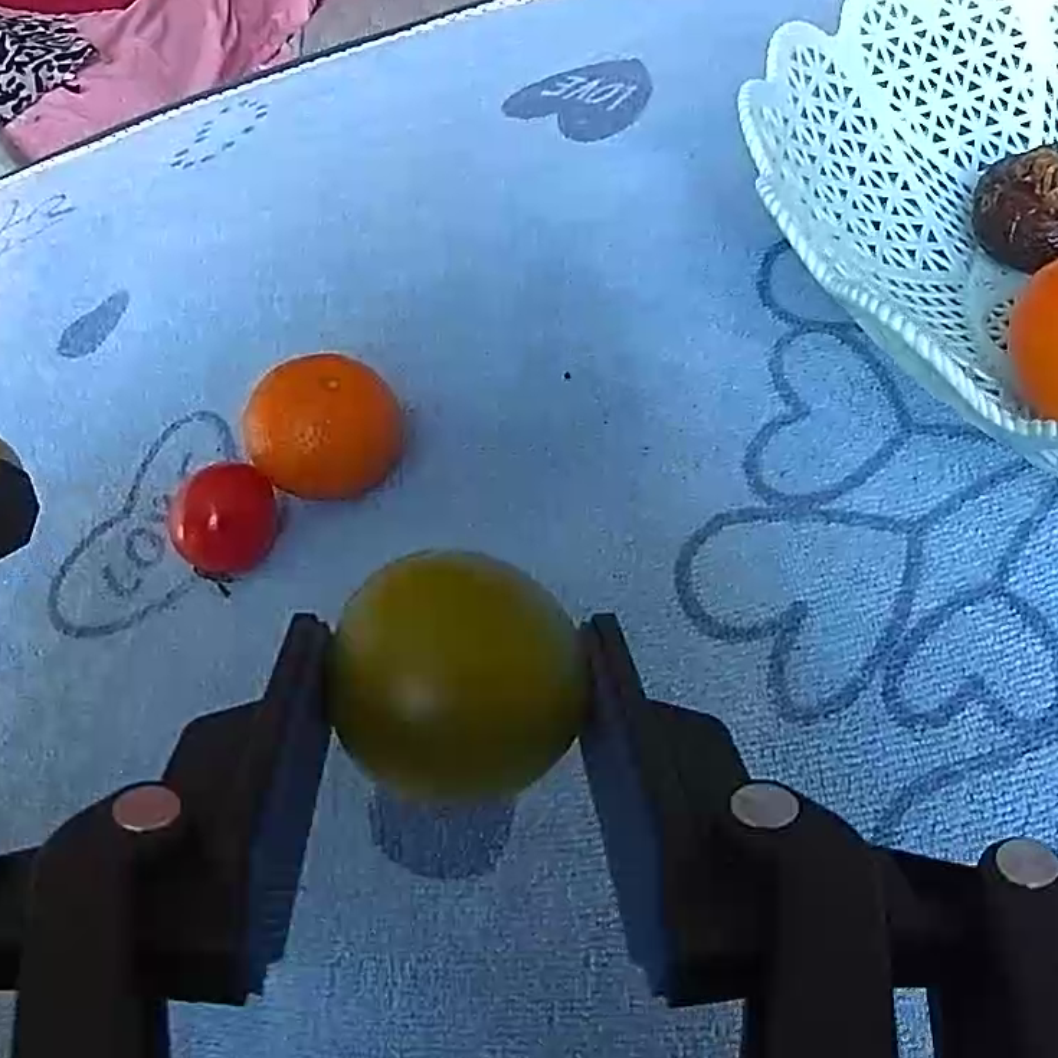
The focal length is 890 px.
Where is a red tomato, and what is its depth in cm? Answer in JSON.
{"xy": [220, 513], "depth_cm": 21.1}
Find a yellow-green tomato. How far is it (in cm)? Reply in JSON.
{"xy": [452, 670], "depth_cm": 10.1}
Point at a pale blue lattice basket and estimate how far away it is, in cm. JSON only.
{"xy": [875, 124], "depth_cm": 21.2}
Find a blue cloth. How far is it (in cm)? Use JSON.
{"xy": [468, 993], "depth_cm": 13.2}
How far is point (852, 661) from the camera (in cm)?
15.0
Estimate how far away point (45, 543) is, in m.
0.255
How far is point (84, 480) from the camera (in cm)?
27.0
